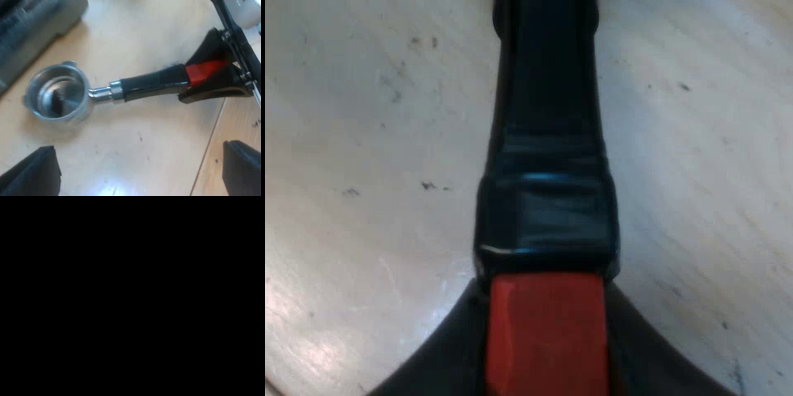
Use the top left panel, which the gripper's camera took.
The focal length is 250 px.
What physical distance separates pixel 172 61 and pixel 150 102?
0.082 metres

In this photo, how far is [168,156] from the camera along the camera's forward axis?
0.303 meters

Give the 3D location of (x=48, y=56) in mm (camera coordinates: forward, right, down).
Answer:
(343, -111, -57)

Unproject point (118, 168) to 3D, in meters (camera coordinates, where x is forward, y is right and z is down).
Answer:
(0.285, -0.014, 0.080)

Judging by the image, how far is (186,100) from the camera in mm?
293

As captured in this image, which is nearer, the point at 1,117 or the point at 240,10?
the point at 240,10

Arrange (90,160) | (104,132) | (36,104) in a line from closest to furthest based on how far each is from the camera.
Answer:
1. (36,104)
2. (90,160)
3. (104,132)

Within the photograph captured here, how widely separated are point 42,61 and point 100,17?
12.1 cm

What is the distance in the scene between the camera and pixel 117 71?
0.352 meters

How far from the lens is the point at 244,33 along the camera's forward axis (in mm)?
229

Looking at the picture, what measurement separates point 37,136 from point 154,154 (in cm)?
13.9

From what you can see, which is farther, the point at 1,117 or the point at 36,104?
the point at 1,117

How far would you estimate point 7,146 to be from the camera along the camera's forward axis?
10.78 inches

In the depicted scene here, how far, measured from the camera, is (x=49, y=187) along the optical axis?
10.8cm

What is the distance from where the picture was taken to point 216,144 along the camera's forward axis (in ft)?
1.062

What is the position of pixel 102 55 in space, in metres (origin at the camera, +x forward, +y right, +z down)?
(0.361, -0.040, -0.061)

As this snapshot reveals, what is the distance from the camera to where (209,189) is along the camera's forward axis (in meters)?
0.292

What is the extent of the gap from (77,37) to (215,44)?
202 millimetres

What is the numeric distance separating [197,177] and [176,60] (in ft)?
0.574

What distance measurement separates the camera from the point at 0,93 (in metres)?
0.304

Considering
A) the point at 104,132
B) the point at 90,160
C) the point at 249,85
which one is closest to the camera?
the point at 249,85

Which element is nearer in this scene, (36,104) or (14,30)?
(36,104)

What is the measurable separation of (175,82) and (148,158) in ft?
0.330
